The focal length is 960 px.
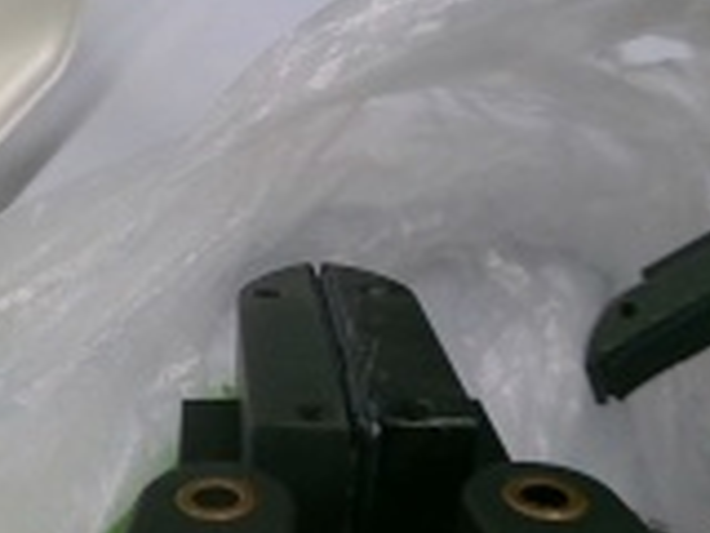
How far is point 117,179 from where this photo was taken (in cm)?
21.8

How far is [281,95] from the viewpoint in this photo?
246mm

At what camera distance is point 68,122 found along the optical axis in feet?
0.727

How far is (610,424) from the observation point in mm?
241

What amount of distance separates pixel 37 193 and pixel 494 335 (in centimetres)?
11.3

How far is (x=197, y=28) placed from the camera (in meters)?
0.254

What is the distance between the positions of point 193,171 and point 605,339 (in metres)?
0.103

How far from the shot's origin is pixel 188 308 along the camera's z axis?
20.6 centimetres

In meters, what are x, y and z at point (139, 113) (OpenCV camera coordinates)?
(-0.053, -0.037, 0.232)

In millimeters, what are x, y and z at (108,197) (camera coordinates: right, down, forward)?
(-56, -16, 214)

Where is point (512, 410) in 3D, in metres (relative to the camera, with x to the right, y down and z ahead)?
(0.036, 0.034, 0.232)

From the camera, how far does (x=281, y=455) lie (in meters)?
0.078

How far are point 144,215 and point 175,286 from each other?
19 millimetres

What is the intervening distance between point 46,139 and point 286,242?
61 mm

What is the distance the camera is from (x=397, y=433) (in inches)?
3.07

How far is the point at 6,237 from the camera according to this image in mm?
197
